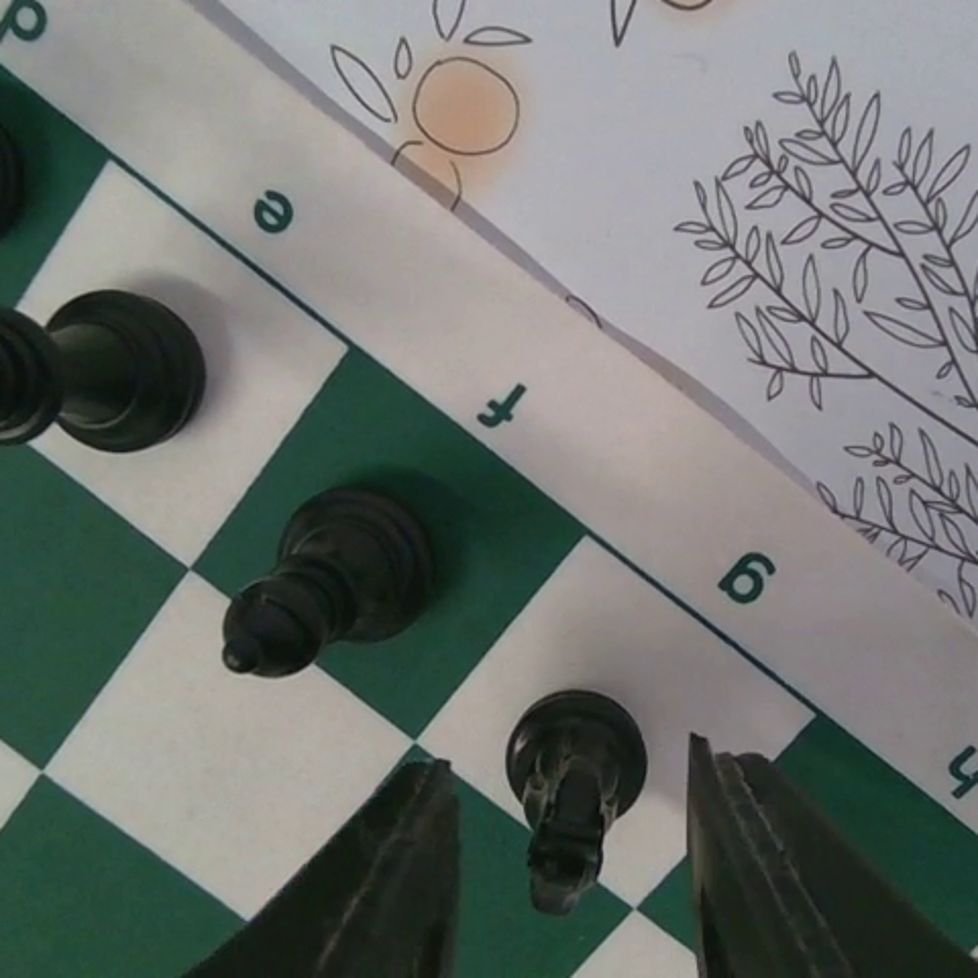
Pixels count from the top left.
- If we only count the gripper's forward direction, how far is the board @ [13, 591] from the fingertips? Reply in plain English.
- Moving straight along its axis, the tool tip reaches the level of the board @ [13, 591] after 2.6 cm.
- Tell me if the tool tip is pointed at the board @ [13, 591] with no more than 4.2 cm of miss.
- No.
